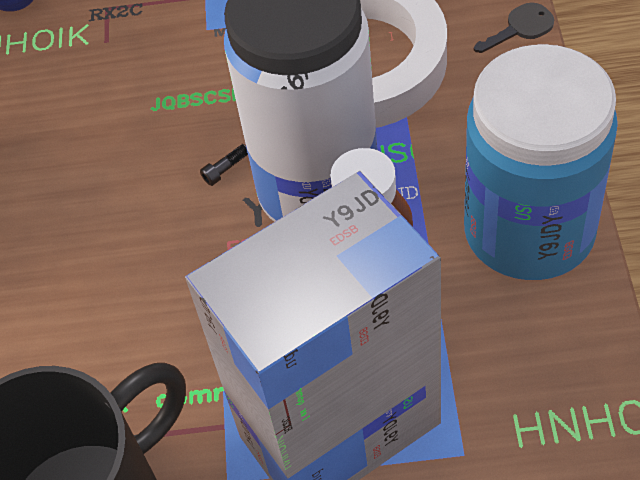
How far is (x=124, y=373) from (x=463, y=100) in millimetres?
267

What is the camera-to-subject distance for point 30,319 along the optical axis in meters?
0.66

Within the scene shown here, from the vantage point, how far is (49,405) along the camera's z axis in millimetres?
567

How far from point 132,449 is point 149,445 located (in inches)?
2.21

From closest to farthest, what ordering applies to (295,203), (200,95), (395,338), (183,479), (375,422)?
(395,338)
(375,422)
(183,479)
(295,203)
(200,95)

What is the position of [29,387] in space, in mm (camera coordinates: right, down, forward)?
(-137, 70, 549)

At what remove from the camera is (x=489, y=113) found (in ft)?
1.84

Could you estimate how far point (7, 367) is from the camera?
644mm

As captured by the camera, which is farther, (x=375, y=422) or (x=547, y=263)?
(x=547, y=263)

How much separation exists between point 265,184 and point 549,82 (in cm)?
16.9

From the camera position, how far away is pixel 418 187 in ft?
2.26

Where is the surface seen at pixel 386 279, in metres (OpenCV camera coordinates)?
(0.027, 0.016, 0.467)

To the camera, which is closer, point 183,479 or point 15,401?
point 15,401

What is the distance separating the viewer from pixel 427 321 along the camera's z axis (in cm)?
50.6

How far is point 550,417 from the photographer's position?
0.60 m

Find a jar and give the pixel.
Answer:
(299, 92)

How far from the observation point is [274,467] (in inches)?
21.80

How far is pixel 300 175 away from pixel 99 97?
19.2cm

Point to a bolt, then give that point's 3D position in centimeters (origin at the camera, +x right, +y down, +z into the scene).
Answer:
(222, 165), at (-5.9, -4.5, 69.8)
